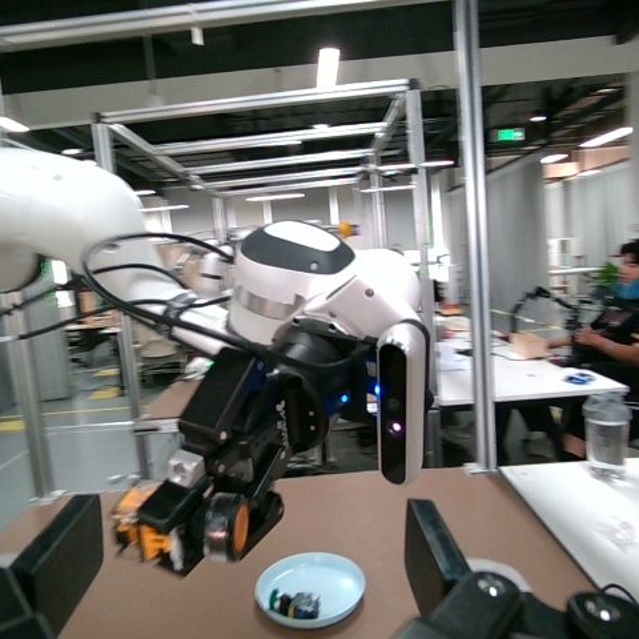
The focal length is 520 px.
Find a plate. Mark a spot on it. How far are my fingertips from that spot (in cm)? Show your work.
Where the fingertips would meet: at (259, 509), depth ≈ 16.4 cm
Plate: at (326, 575), depth ≈ 88.4 cm
Ahead = object depth - fingertip depth = 88.4 - 16.4 = 72.0 cm
Right of the fingertips ≈ 6.8 cm
Down from the fingertips ≈ 37.9 cm
Total distance = √(ahead² + right² + down²) = √(72.0² + 6.8² + 37.9²) = 81.6 cm
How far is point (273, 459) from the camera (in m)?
0.39
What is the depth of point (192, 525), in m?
0.33
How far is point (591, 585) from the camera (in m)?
0.84
